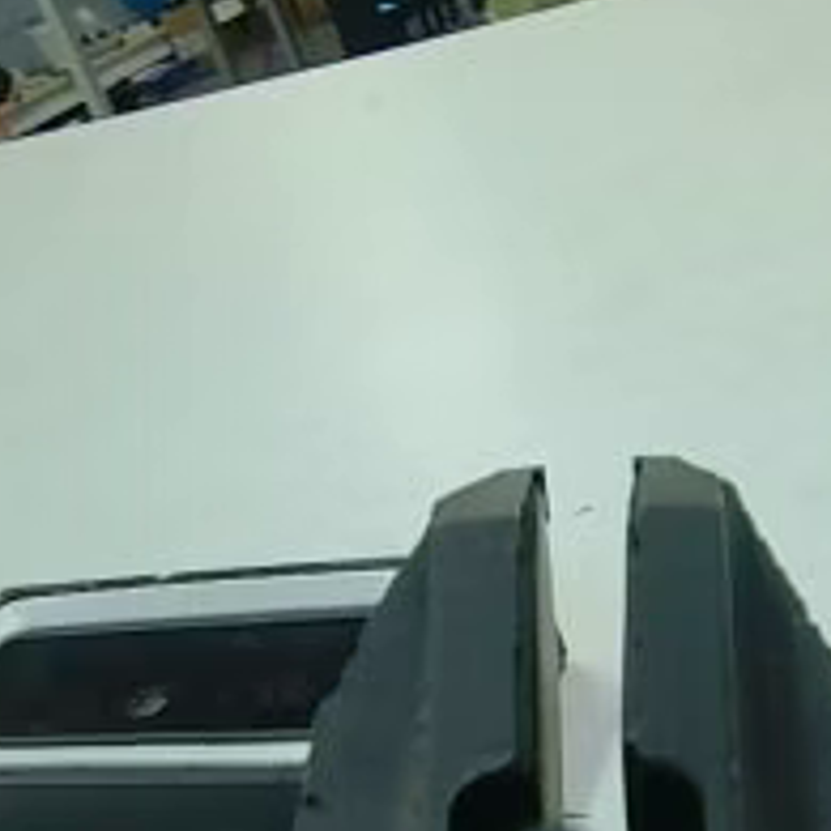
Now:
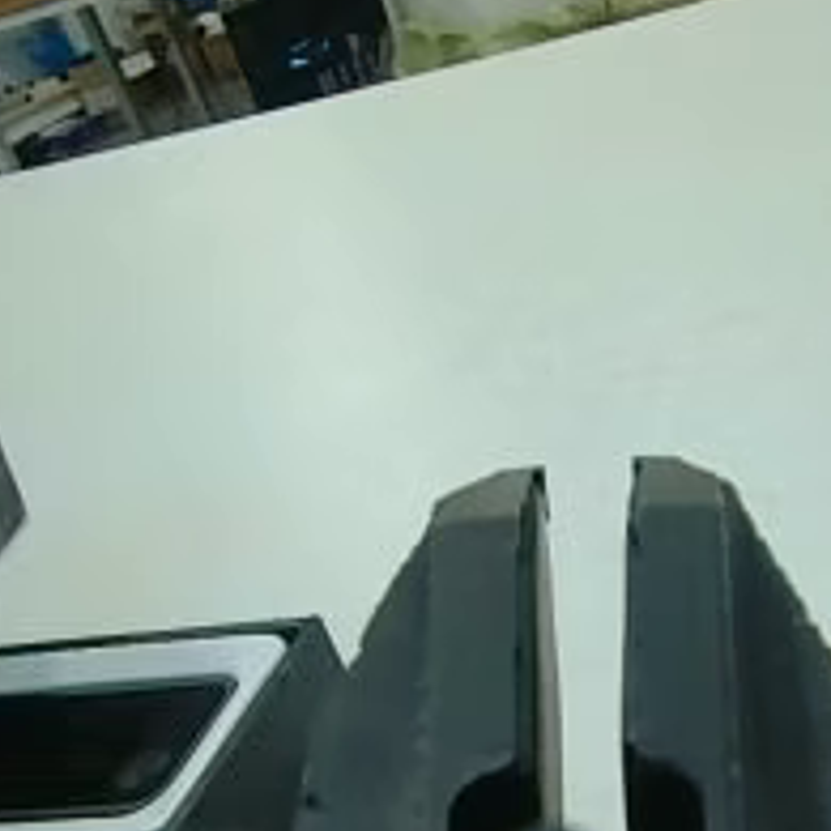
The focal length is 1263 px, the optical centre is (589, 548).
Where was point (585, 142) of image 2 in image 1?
[727, 80]
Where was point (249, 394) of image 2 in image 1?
[399, 332]
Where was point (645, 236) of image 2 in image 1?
[804, 175]
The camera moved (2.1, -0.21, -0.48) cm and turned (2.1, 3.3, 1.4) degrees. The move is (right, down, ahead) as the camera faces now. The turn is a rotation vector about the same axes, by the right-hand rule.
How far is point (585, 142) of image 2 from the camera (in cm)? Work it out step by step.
Match in image 1: (727, 80)
Lens distortion: small
Without the rotation = (727, 80) rotated by (-2.1, -3.3, -1.4) degrees = (642, 132)
Shift in x = 642 - 585 = 57 px
Pixels from centre = 642 - 589 = 53 px
Depth = (focal length · move right - pixels from centre · move ahead) / shift = (1263 · 2.1 - 53 · (-0.48)) / 57 = (2652.3 - (-25.44)) / 57 = 2677.74 / 57 = 47.0 cm
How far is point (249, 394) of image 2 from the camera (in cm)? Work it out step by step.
Match in image 1: (399, 332)
Lens distortion: small
Without the rotation = (399, 332) rotated by (-2.1, -3.3, -1.4) degrees = (320, 383)
Shift in x = 320 - 249 = 71 px
Pixels from centre = 320 - 589 = -269 px
Depth = (focal length · move right - pixels from centre · move ahead) / shift = (1263 · 2.1 - (-269) · (-0.48)) / 71 = (2652.3 - 129.12) / 71 = 2523.18 / 71 = 35.5 cm
